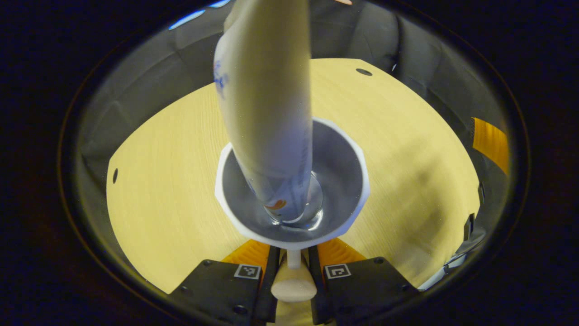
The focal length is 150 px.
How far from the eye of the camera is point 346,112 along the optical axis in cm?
22.6

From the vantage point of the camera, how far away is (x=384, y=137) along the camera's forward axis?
0.676 feet

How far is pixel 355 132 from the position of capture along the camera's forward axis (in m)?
0.21

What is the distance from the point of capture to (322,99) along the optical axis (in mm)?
237

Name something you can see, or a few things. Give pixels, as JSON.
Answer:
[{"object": "desk", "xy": [172, 181]}]

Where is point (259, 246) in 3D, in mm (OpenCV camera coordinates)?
(-22, 69, 92)

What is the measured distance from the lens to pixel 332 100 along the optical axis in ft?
0.78

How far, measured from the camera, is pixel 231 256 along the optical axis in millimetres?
74

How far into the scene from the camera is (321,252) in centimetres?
8.1

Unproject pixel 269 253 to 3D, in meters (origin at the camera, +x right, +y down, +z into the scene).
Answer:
(-0.013, 0.069, 0.083)

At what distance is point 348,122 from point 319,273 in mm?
230

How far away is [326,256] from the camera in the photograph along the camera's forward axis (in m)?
0.08

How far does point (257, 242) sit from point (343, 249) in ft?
0.21
